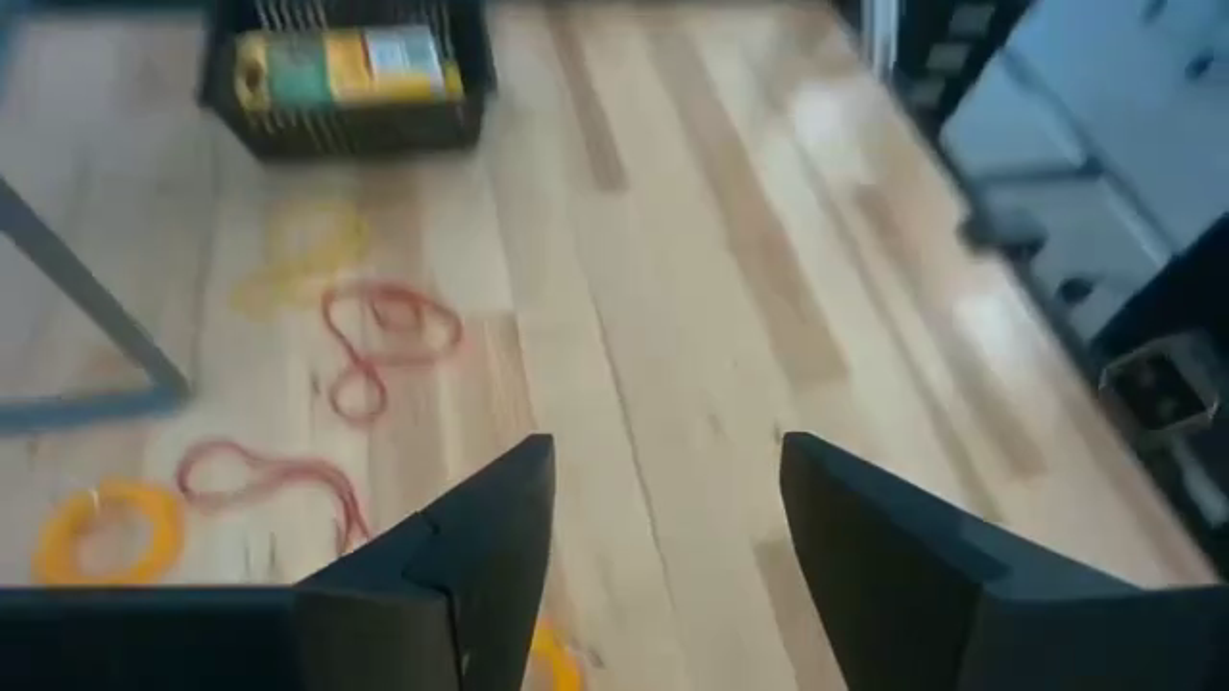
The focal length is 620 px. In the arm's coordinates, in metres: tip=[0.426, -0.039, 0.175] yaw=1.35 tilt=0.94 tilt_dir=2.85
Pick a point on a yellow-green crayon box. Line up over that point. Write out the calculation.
Yellow-green crayon box: at (348, 62)
Going straight down, the gripper lands at: (607, 636)
Gap right in the image ≈ -0.162 m
Gap up in the image ≈ 0.306 m
Image right, in the arm's axes = (cos(yaw), sin(yaw)) = (cos(1.35), sin(1.35)) = (0.219, 0.976)
Image up, in the arm's axes = (-sin(yaw), cos(yaw)) = (-0.976, 0.219)
Move = gap right × image right + gap up × image up = -0.162 × (0.219, 0.976) + 0.306 × (-0.976, 0.219) = (-0.334, -0.091) m
Target = tip + move = (0.426, -0.039) + (-0.334, -0.091) = (0.092, -0.130) m
Distance to move = √((-0.334)² + (-0.091)²) = 0.346 m
Lined up to begin with (within 0.02 m)? 0.346 ≥ 0.02, so no
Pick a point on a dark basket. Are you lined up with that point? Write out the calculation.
Dark basket: at (348, 116)
Going straight down, the gripper lands at: (607, 636)
Gap right in the image ≈ -0.151 m
Gap up in the image ≈ 0.258 m
Image right, in the arm's axes = (cos(yaw), sin(yaw)) = (cos(1.35), sin(1.35)) = (0.219, 0.976)
Image up, in the arm's axes = (-sin(yaw), cos(yaw)) = (-0.976, 0.219)
Move = gap right × image right + gap up × image up = -0.151 × (0.219, 0.976) + 0.258 × (-0.976, 0.219) = (-0.285, -0.091) m
Target = tip + move = (0.426, -0.039) + (-0.285, -0.091) = (0.141, -0.130) m
Distance to move = √((-0.285)² + (-0.091)²) = 0.299 m
Lined up (within 0.02 m)? 0.299 ≥ 0.02, so no
